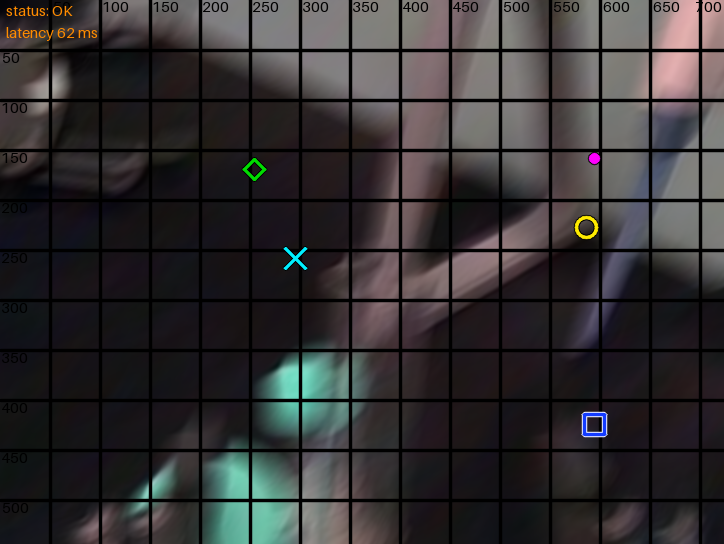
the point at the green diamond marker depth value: 570 millimetres
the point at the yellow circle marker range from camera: 493 millimetres
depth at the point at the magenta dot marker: 492 millimetres
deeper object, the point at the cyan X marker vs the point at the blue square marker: The point at the cyan X marker
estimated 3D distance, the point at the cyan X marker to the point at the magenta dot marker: 189 millimetres
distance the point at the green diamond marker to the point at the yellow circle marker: 228 millimetres
